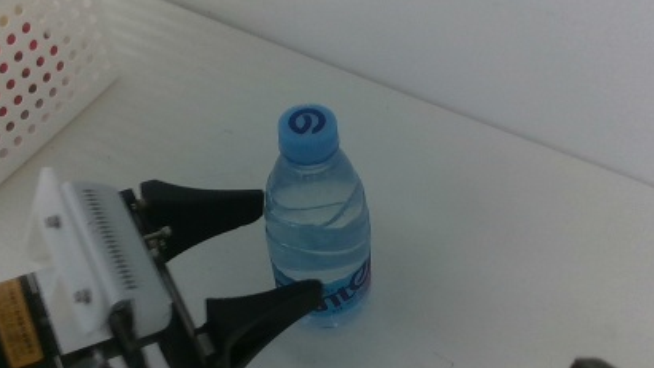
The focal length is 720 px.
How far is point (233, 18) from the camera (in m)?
0.706
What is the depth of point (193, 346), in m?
0.351
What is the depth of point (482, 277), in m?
0.499
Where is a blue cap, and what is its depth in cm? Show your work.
Pixel: (309, 136)
Edges: (279, 135), (338, 135)
Size in the image = 338 - 279 = 59 px
Physical size ≈ 3.1 cm
Distance = focal length · physical size / size in the image = 720 · 3.1 / 59 = 37.8 cm
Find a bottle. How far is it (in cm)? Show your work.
Pixel: (317, 207)
Edges: (266, 221), (368, 212)
Size in the image = √((368 - 266)² + (221 - 212)²) = 102 px
Physical size ≈ 5.9 cm
Distance = focal length · physical size / size in the image = 720 · 5.9 / 102 = 41.6 cm
